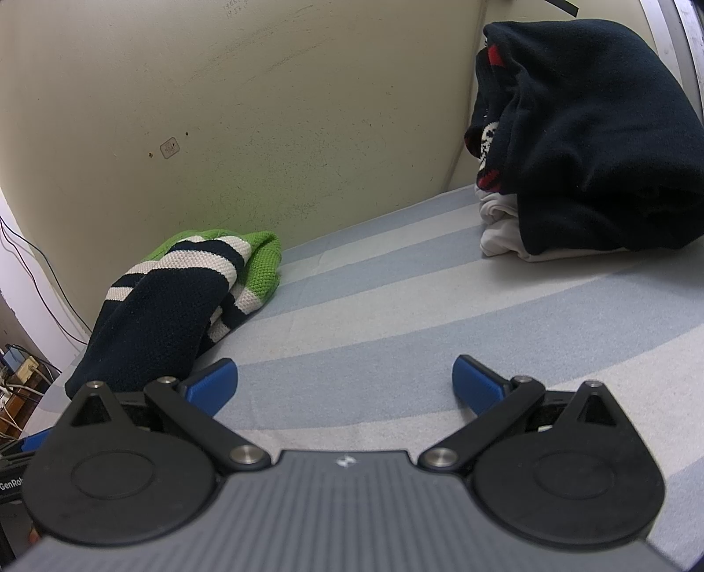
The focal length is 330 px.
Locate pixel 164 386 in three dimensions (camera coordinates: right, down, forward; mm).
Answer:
(-58, 23, 84)

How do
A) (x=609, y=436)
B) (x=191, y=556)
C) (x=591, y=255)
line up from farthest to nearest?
1. (x=591, y=255)
2. (x=609, y=436)
3. (x=191, y=556)

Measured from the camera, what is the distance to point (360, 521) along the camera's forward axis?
0.044 metres

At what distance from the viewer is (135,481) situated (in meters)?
0.044

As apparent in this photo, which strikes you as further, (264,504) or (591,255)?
(591,255)

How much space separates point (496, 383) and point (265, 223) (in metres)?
0.327

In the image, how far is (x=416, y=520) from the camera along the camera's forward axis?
0.044 metres

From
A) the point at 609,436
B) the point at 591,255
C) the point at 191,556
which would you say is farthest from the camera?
the point at 591,255

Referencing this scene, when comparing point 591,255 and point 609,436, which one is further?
point 591,255

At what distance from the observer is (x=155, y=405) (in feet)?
0.247

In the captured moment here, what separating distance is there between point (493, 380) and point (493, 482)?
53 mm

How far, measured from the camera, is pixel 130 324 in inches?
7.43

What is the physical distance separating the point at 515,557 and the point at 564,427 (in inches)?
1.51

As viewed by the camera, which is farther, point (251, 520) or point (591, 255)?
point (591, 255)

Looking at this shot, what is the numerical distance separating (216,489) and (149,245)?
0.431 m

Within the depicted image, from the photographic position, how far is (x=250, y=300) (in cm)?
28.4

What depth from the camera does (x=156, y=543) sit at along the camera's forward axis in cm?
3.3

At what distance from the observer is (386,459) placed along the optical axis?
60 millimetres

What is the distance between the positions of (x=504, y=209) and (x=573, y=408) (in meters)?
0.139

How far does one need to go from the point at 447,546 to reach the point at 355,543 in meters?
0.014

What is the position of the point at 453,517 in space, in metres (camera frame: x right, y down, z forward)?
(0.016, 0.034, 0.044)

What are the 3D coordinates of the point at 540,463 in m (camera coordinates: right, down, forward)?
(0.036, 0.030, 0.052)

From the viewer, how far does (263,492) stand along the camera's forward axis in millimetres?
49
